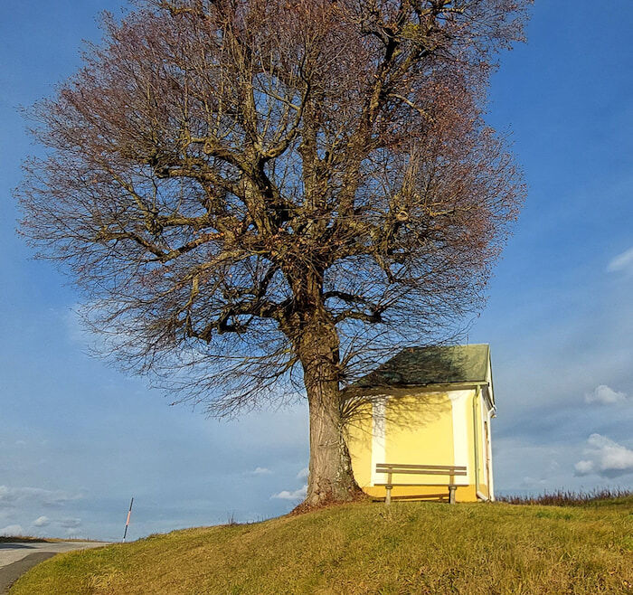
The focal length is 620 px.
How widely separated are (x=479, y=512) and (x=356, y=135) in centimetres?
939

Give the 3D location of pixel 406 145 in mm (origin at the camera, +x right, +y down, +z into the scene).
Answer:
(2404, -4071, 16562)

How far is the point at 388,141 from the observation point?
1672 cm

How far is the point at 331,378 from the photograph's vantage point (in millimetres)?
16656

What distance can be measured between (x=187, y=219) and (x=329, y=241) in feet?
12.6

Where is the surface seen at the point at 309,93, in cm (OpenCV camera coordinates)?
(-17, -499, 1516)

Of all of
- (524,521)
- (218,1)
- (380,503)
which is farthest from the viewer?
(218,1)

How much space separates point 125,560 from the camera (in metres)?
14.8

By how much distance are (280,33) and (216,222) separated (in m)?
4.96

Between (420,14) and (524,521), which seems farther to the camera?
(420,14)

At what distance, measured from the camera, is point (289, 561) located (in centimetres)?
1101

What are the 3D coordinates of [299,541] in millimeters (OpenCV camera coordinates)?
(-324, 4724, 12016)

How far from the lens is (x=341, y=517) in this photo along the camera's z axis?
1290 centimetres

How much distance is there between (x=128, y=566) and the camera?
558 inches

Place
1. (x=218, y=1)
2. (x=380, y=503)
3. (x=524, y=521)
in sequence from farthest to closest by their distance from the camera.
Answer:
(x=218, y=1), (x=380, y=503), (x=524, y=521)

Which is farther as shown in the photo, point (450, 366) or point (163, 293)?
point (450, 366)

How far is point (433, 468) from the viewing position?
15617 millimetres

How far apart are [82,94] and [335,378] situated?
32.5 ft

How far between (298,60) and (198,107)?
8.98 ft

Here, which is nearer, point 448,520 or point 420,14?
point 448,520

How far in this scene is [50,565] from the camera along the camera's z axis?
14.5 m

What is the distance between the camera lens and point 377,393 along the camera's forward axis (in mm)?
18641

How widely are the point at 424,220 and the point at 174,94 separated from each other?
272 inches
